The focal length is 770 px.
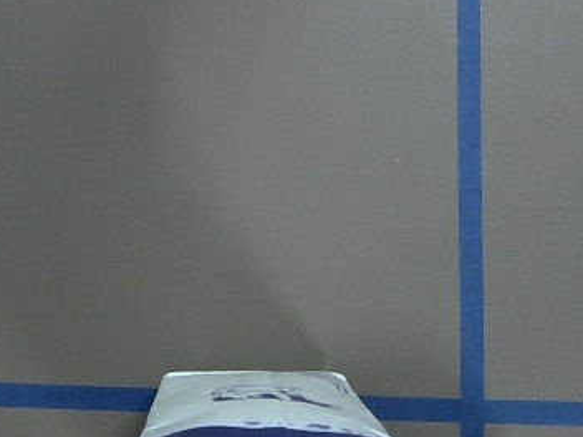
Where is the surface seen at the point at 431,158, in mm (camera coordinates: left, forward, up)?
(-59, 331, 26)

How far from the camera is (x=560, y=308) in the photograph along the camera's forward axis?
0.334 meters

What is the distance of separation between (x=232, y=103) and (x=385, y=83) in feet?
0.214

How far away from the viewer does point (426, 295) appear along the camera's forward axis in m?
0.330

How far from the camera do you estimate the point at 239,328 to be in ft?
1.061

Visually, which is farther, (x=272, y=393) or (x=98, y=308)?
(x=98, y=308)

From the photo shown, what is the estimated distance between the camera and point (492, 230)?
1.093 feet

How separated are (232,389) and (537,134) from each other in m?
0.169

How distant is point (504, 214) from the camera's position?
33.3 centimetres

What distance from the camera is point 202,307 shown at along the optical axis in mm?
323

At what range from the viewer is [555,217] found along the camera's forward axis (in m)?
0.335

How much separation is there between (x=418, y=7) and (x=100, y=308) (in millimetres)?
186

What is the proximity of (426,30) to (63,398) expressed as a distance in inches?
8.59

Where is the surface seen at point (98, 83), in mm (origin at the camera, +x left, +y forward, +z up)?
(82, 321, 57)

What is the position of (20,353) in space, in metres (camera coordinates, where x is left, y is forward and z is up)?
(0.113, 0.317, -0.057)

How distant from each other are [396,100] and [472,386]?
124mm

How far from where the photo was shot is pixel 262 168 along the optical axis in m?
0.326

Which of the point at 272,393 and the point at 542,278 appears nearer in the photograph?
the point at 272,393

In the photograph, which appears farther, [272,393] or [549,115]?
[549,115]

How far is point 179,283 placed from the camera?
32.2 centimetres
